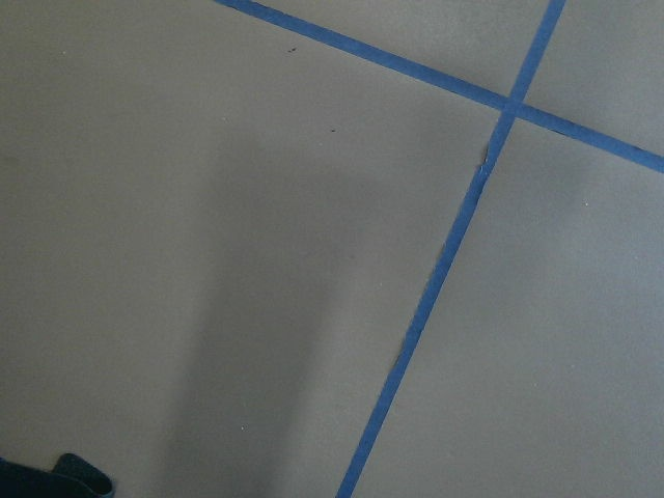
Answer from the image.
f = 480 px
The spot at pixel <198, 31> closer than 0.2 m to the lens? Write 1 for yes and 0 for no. 0
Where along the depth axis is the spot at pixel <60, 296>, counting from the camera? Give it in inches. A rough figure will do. 15 in from the camera.
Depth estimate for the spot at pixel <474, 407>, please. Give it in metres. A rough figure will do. That's 0.35 m.
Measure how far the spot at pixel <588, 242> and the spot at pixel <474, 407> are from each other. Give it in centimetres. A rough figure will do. That's roughly 14 cm.
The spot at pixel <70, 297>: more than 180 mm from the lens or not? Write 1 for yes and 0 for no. 1
